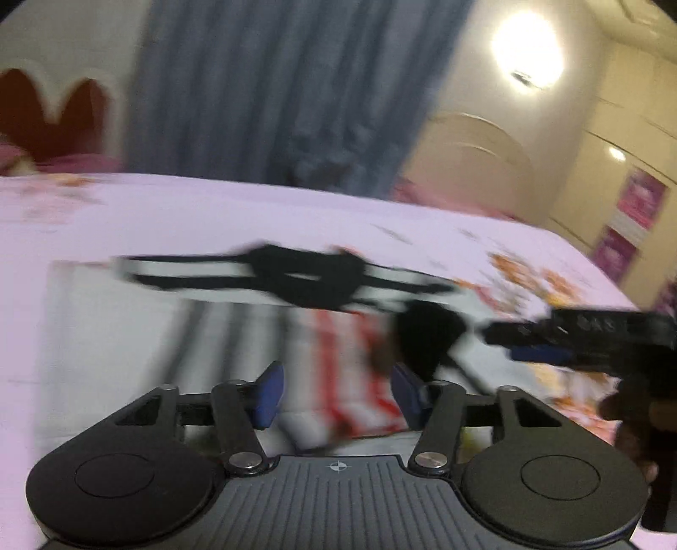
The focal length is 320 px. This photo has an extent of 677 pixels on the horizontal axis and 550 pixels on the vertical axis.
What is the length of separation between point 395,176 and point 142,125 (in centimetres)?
127.2

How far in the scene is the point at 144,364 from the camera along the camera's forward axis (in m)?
0.188

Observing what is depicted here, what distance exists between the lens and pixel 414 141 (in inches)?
57.63

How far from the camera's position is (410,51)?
1204 millimetres

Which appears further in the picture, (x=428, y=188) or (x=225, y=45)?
(x=428, y=188)

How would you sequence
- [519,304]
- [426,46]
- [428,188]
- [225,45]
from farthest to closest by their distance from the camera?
[428,188], [426,46], [225,45], [519,304]

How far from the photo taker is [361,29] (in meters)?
1.104

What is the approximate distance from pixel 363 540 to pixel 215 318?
0.755ft

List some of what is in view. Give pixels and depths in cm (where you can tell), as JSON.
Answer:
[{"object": "wardrobe", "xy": [613, 140]}, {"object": "bed sheet", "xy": [211, 211], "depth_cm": 38.9}, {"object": "grey-blue curtain", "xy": [275, 93], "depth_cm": 121.9}, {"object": "small white garment", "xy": [126, 338], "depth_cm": 19.7}]

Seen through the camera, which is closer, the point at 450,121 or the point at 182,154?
the point at 182,154

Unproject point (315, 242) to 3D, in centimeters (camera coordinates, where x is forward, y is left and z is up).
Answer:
(40.1, 3.3, 6.5)

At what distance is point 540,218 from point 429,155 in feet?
4.902

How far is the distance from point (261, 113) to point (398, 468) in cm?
152.8

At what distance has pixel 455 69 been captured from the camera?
1.430 metres

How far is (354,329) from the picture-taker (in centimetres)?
28.0

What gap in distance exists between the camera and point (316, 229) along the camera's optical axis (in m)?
0.430

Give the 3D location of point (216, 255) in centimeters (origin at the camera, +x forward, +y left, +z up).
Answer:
(31.7, 13.2, 4.1)

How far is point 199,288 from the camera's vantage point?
0.272 m
